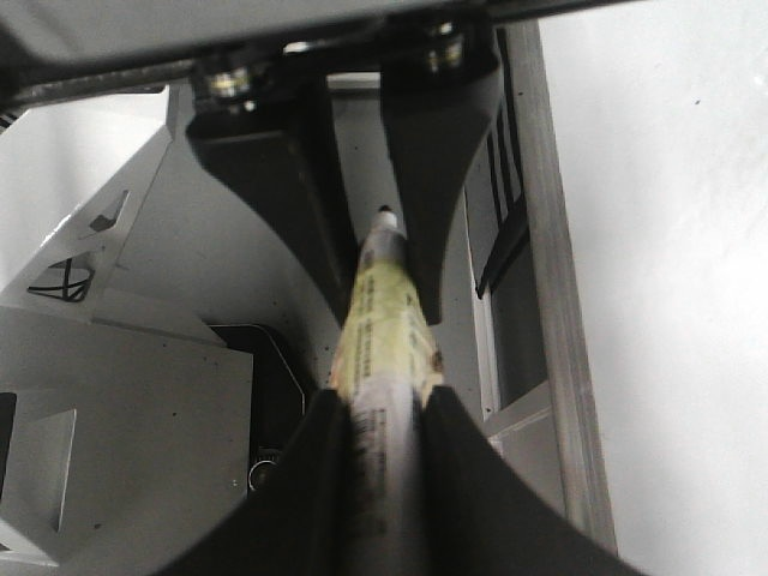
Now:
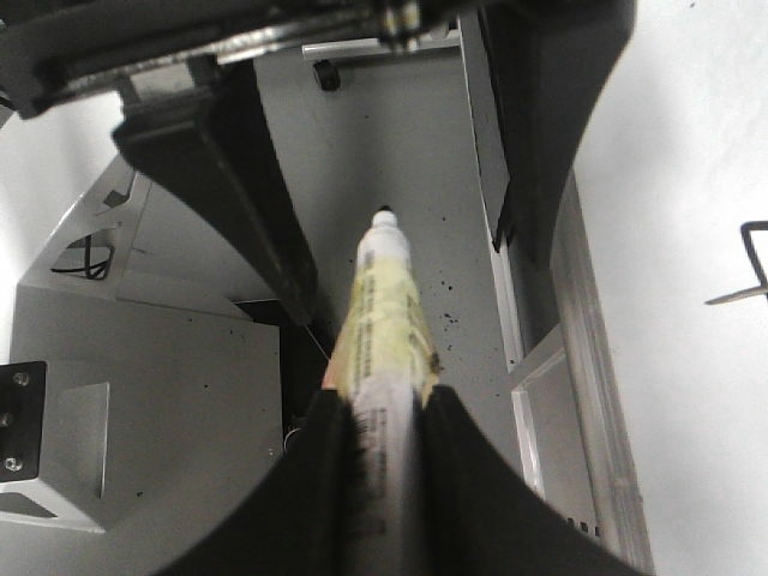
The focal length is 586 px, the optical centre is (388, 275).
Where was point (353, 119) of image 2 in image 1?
[343, 150]
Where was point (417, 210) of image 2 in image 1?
hidden
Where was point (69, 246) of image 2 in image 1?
[48, 267]
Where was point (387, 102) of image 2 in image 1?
[378, 136]
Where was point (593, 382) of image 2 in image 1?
[581, 463]
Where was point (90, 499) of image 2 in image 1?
[46, 533]
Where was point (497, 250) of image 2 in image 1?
[480, 297]
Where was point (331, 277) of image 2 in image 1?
[310, 306]
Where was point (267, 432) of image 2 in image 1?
[232, 464]
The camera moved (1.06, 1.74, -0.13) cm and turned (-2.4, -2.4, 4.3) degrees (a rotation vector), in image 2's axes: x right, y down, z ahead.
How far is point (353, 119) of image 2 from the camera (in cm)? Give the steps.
In image 1: (343, 150)
Lens distortion: small
Corrected for the turn = (343, 150) rotated by (2.4, 2.4, -4.3) degrees = (357, 127)
Parallax in y = 127 - 119 = 8 px, too small to triangulate
Depth ≈ 124.1 cm
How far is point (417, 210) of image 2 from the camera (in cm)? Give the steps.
In image 1: hidden, so can't triangulate
Depth ≈ 116.6 cm
